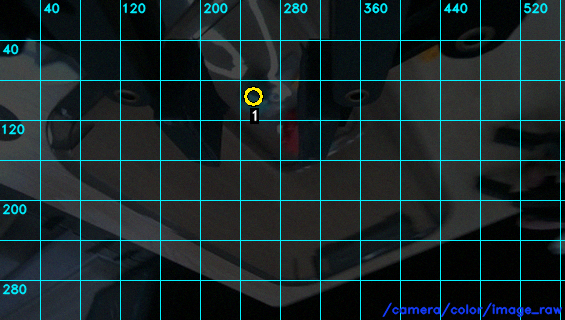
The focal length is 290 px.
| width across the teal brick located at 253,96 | 23 mm |
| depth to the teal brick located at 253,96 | 238 mm |
